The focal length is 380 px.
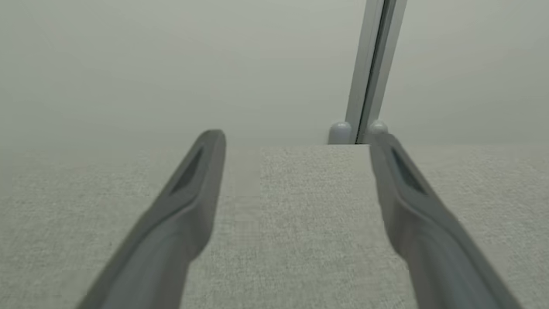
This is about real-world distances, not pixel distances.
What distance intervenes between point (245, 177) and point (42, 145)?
47.7 centimetres

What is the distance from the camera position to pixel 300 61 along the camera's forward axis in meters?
0.600

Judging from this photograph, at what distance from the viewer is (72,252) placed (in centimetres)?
23.8

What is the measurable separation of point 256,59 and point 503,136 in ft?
1.684

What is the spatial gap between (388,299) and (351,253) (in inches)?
1.45

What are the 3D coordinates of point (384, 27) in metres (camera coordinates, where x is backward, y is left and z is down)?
(-0.595, -0.180, -0.208)

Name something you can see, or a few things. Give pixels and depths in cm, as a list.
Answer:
- upright metal post (387,4): 58.0 cm

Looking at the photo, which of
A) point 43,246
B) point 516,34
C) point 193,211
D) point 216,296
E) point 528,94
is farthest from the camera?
point 528,94

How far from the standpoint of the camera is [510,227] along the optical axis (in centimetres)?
26.8

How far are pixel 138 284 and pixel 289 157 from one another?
28.1 centimetres

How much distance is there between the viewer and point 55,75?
22.66 inches

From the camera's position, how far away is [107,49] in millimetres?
561

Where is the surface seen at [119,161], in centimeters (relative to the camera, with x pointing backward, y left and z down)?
(-33.2, 12.9, 0.5)

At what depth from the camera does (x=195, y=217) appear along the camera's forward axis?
8.2 cm

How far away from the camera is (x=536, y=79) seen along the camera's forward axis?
2.161 feet

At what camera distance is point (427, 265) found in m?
0.070

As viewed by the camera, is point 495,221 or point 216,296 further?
point 495,221

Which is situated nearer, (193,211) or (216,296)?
(193,211)
